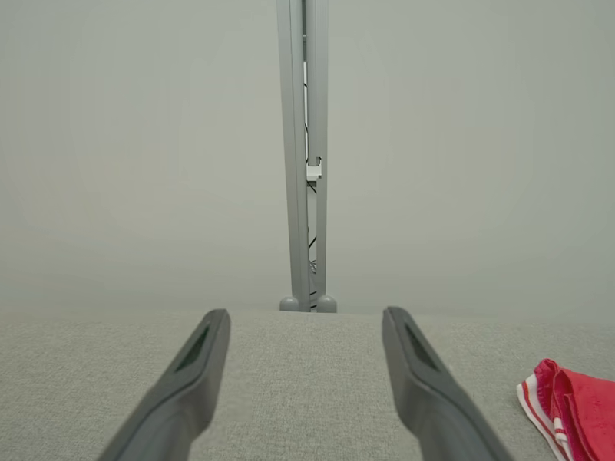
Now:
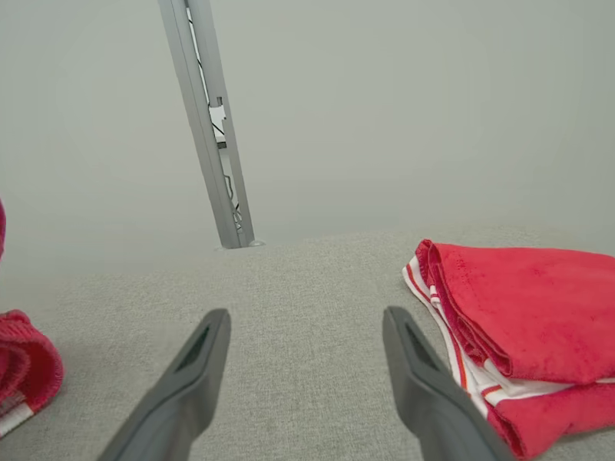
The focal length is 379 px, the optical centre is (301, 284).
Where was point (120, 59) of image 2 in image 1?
[234, 112]
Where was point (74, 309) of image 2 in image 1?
[165, 361]
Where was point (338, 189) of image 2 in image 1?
[420, 258]
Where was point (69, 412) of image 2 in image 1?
out of view
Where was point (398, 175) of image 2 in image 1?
[486, 253]
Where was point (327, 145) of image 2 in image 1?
[417, 214]
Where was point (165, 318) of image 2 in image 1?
[257, 393]
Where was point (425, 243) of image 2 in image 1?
[549, 364]
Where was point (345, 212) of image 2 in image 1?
[424, 282]
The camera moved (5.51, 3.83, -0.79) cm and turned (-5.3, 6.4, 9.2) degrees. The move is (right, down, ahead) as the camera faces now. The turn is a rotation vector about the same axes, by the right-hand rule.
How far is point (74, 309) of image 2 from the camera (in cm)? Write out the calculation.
Same point in image 1: (165, 361)
Lens distortion: small
Corrected for the turn = (165, 361) rotated by (5.3, -6.4, -9.2) degrees = (130, 353)
Disparity in x = 130 - 74 = 56 px
Pixels from centre = 130 - 301 = -171 px
Depth = (focal length * move right - pixels from centre * move ahead) / disparity = (379 * 5.51 - (-171) * (-0.79)) / 56 = (2088.29 - 135.09) / 56 = 1953.2 / 56 = 34.9 cm
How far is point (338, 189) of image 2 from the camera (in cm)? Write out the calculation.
Same point in image 1: (420, 258)
Lens distortion: small
Corrected for the turn = (420, 258) rotated by (5.3, -6.4, -9.2) degrees = (368, 209)
Disparity in x = 368 - 338 = 30 px
Pixels from centre = 368 - 301 = 67 px
Depth = (focal length * move right - pixels from centre * move ahead) / disparity = (379 * 5.51 - 67 * (-0.79)) / 30 = (2088.29 - (-52.93)) / 30 = 2141.22 / 30 = 71.4 cm
